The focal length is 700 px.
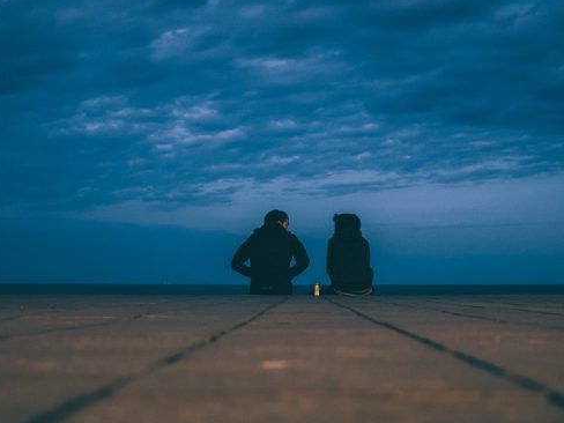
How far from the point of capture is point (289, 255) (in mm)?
10338

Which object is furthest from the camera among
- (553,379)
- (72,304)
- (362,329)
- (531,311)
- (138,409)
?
(72,304)

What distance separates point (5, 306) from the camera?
20.7 feet

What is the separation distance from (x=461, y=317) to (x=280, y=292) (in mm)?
5985

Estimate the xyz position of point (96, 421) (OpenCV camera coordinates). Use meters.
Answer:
(-0.37, 0.42, 1.44)

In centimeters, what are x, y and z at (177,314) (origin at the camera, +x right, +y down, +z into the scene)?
(-74, 74, 503)

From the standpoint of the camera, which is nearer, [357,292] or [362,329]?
[362,329]

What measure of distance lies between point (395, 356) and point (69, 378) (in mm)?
1099

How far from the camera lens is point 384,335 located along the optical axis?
3.29 m

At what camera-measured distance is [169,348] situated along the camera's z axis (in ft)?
9.12

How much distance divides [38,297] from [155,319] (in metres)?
5.08

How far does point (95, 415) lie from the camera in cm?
150

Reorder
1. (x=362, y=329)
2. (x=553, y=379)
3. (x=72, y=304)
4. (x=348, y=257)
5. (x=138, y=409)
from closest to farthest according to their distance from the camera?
(x=138, y=409) → (x=553, y=379) → (x=362, y=329) → (x=72, y=304) → (x=348, y=257)

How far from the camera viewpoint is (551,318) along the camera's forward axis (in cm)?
441

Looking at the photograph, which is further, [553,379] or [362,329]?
[362,329]

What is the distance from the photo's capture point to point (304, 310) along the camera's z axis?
5775mm

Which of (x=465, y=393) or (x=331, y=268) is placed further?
(x=331, y=268)

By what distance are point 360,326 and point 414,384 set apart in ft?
6.72

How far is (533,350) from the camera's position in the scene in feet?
8.48

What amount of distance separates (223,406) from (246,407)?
0.05 m

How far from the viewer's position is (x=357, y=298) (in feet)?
29.5

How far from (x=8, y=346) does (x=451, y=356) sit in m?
1.77

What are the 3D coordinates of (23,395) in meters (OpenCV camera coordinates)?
(-0.63, 0.45, 1.74)
